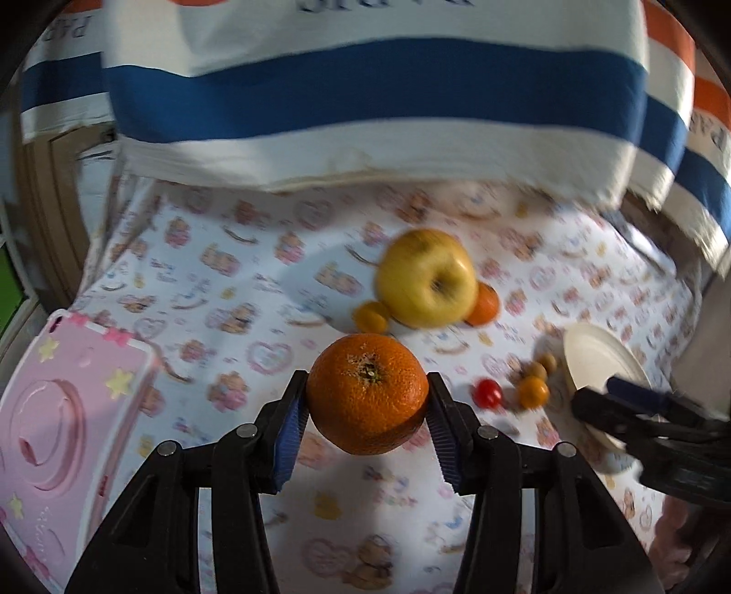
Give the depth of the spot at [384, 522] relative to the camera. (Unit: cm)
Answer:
Depth: 13.1cm.
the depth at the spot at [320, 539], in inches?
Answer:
4.6in.
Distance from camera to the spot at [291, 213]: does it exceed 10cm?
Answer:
yes
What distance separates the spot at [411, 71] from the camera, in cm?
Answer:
Looks like 13.4cm.
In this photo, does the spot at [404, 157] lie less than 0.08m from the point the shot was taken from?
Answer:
no
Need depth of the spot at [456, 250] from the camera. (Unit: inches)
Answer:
The depth is 8.3in.
